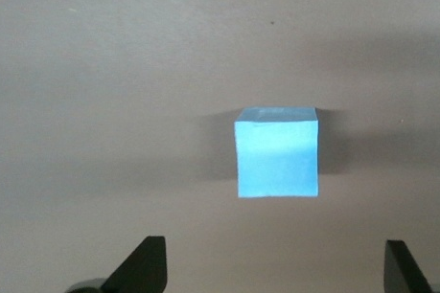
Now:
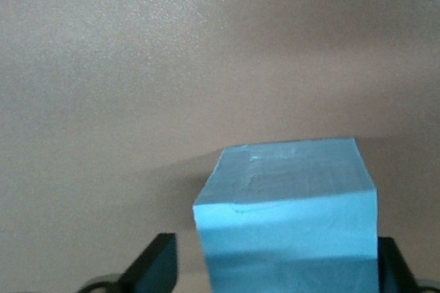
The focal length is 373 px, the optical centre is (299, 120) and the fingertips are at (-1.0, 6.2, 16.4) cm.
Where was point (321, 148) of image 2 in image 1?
[296, 110]
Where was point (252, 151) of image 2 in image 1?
[260, 109]
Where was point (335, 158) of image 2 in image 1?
[303, 113]
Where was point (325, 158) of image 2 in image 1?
[298, 113]
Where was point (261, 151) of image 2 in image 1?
[265, 109]
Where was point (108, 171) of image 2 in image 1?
[174, 116]
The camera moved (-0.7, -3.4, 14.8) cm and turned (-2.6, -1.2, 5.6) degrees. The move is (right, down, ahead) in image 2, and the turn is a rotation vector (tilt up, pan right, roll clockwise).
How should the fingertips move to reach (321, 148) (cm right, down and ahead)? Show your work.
In image 1: (296, 110)
Lens distortion: small
With the camera's turn undone = (296, 110) rotated by (2.6, 1.2, -5.6) degrees = (302, 93)
Disparity in y = 93 - 148 = -55 px
Pixels from centre = 93 - 120 = -27 px
Depth = (focal length · move down - pixels from centre · move ahead) / disparity = (373 · (-3.4) - (-27) · 14.8) / (-55) = (-1268.2 - (-399.6)) / (-55) = -868.6 / (-55) = 15.8 cm
Right of the camera = (x - centre x) · depth / focal length = (321 - 299) · 15.8 / 373 = 0.9 cm
Down from the camera = (y - centre y) · depth / focal length = (148 - 120) · 15.8 / 373 = 1.2 cm
From the fingertips = (right, down, depth) - fingertips = (0.9, 1.2, 15.8) - (-1.0, 6.2, 16.4) = (1.9, -5.0, -0.6) cm
If I closed now, would that point be between the fingertips? no
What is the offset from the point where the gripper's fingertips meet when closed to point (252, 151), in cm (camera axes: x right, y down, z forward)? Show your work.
In image 1: (260, 109)
Lens distortion: small
With the camera's turn undone = (260, 109) rotated by (2.6, 1.2, -5.6) degrees = (266, 96)
Disparity in y = 96 - 151 = -55 px
Pixels from centre = 96 - 120 = -24 px
Depth = (focal length · move down - pixels from centre · move ahead) / disparity = (373 · (-3.4) - (-24) · 14.8) / (-55) = (-1268.2 - (-355.2)) / (-55) = -913 / (-55) = 16.6 cm
Right of the camera = (x - centre x) · depth / focal length = (252 - 299) · 16.6 / 373 = -2.1 cm
Down from the camera = (y - centre y) · depth / focal length = (151 - 120) · 16.6 / 373 = 1.4 cm
From the fingertips = (right, down, depth) - fingertips = (-2.1, 1.4, 16.6) - (-1.0, 6.2, 16.4) = (-1.1, -4.8, 0.2) cm
If I closed now, would that point be between the fingertips? no
